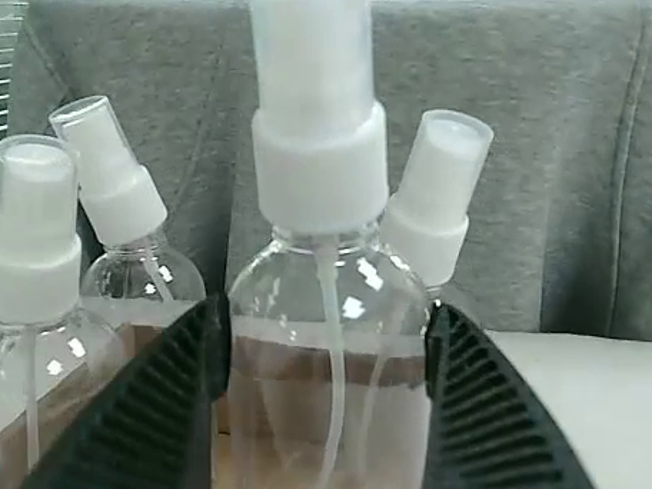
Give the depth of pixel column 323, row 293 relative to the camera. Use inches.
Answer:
Roughly 4.9 inches.
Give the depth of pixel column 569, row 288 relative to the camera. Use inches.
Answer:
Roughly 14.1 inches.
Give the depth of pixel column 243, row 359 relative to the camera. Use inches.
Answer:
Roughly 5.3 inches.
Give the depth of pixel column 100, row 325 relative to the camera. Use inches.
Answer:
Roughly 7.1 inches.
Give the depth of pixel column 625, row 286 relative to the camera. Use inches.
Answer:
Roughly 13.5 inches.
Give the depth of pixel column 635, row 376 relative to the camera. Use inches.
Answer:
Roughly 13.1 inches.
